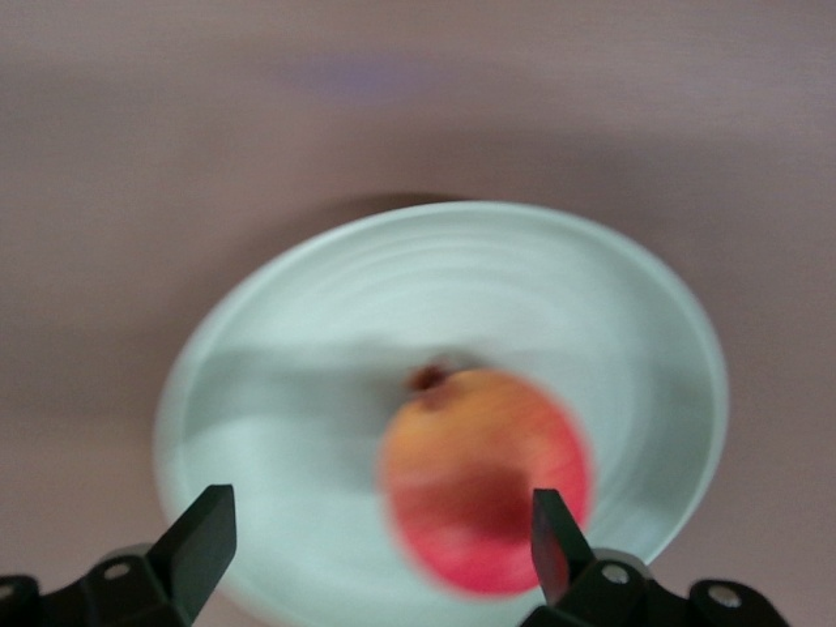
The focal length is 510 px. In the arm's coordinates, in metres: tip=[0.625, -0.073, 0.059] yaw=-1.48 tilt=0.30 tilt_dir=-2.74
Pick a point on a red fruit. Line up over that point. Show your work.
Red fruit: pixel (480, 438)
Spot straight below the gripper: (388, 499)
Error right in the picture ≈ 0.031 m
Error up in the picture ≈ 0.018 m
Picture right, in the arm's axes = (cos(yaw), sin(yaw)) = (cos(-1.48), sin(-1.48)) = (0.091, -0.996)
Picture up, in the arm's axes = (-sin(yaw), cos(yaw)) = (0.996, 0.091)
Move = error right * picture right + error up * picture up = 0.031 * (0.091, -0.996) + 0.018 * (0.996, 0.091) = (0.021, -0.029) m
Goal = tip + move = (0.625, -0.073) + (0.021, -0.029) = (0.646, -0.102) m
Distance to move = sqrt(0.021^2 + (-0.029)^2) = 0.036 m
Lined up to begin with (within 0.02 m)? 0.036 >= 0.02, so no
